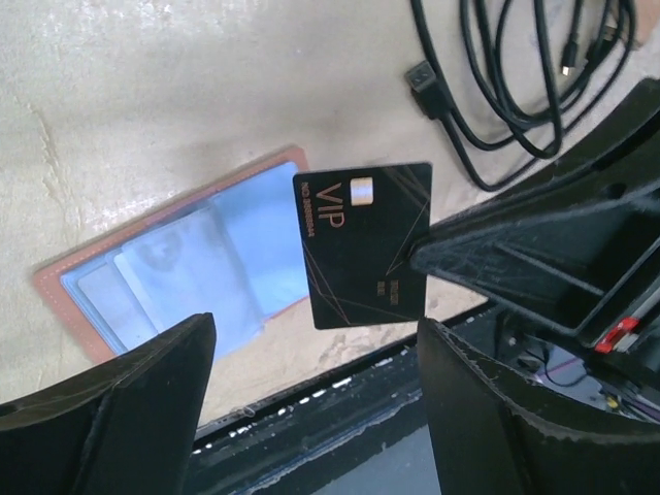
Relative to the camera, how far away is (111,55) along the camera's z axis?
202mm

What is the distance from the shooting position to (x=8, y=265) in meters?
0.21

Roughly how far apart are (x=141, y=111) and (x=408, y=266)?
148 mm

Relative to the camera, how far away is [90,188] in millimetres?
217

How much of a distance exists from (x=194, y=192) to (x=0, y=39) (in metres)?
0.10

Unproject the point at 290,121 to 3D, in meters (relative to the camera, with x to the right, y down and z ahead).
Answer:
(-0.023, -0.074, 0.263)

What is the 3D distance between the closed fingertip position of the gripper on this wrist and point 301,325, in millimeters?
184

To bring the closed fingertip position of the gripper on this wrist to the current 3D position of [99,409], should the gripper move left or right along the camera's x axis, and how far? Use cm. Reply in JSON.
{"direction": "left", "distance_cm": 3.4}

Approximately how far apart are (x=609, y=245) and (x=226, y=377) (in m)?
0.24

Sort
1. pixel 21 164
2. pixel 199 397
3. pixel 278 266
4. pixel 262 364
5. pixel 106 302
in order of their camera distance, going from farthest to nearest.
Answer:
pixel 262 364 → pixel 278 266 → pixel 106 302 → pixel 21 164 → pixel 199 397

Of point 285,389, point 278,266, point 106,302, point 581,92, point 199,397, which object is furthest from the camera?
point 581,92

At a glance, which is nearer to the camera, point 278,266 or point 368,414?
point 278,266

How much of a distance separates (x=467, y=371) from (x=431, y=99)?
0.25 m

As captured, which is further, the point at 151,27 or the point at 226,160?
the point at 226,160

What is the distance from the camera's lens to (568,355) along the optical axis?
0.52 meters

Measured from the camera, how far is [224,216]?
255 mm

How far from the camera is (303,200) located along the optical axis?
173mm

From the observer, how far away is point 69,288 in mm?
223

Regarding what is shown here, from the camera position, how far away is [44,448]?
2.37 inches

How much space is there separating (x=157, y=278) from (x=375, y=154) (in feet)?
0.54

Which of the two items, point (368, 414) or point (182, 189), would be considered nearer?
point (182, 189)

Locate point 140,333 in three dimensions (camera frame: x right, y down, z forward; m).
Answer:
(-0.106, 0.048, 0.248)

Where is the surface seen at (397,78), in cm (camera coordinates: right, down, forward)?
(4.5, -11.2, 29.4)

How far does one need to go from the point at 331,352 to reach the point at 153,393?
269mm

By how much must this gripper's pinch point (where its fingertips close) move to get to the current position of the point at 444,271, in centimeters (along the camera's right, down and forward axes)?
(5.4, -1.5, 4.0)

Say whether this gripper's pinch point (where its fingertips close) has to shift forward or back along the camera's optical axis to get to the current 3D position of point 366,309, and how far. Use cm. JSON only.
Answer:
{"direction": "forward", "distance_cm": 5.6}

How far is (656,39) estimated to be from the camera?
0.46 m
